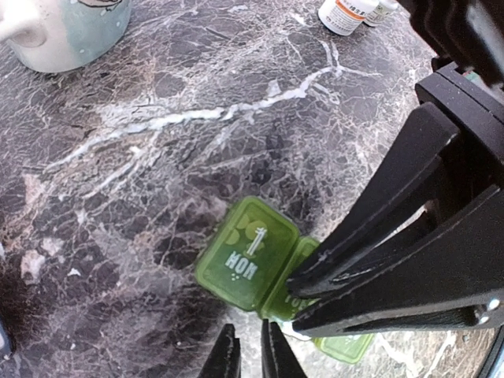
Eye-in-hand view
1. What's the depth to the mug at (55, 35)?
3.3 inches
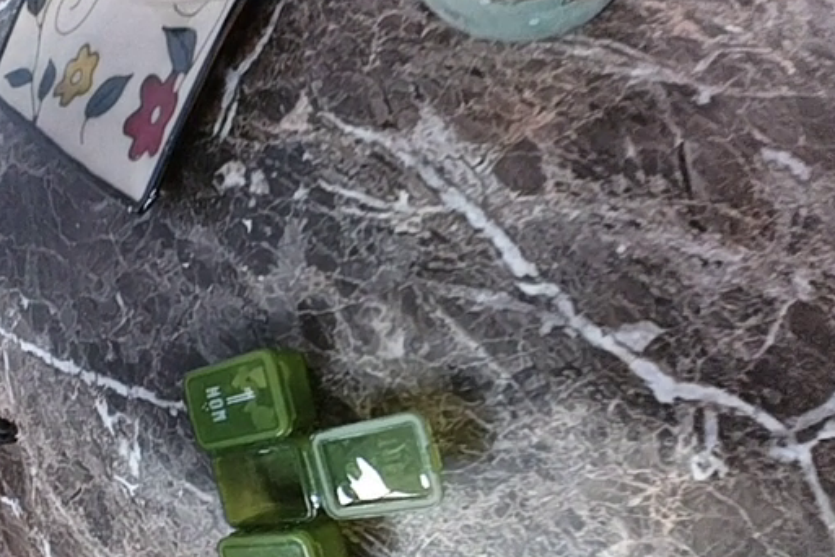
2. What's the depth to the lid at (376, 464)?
6.2 inches
